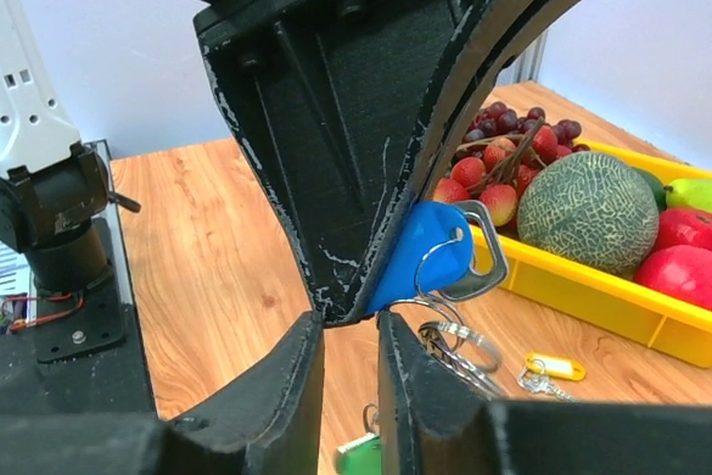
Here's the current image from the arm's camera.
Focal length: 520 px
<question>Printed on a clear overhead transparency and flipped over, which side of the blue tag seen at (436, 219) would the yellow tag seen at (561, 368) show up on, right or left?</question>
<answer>left</answer>
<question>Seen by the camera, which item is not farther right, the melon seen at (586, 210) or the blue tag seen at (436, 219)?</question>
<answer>the blue tag</answer>
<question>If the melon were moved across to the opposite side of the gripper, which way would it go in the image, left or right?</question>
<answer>left</answer>
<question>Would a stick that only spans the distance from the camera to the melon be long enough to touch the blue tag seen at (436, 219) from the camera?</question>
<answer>yes</answer>
